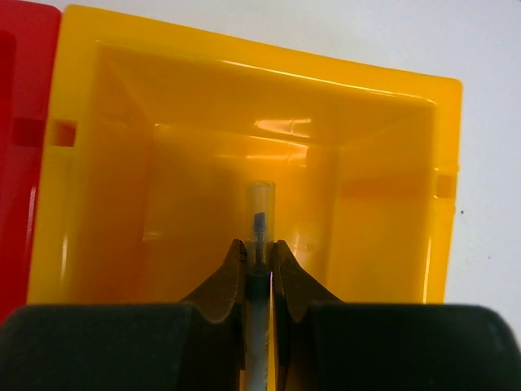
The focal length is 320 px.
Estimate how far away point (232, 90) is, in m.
0.103
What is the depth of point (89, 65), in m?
0.080
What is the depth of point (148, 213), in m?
0.152
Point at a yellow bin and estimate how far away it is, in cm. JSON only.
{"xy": [171, 114], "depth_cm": 13.4}
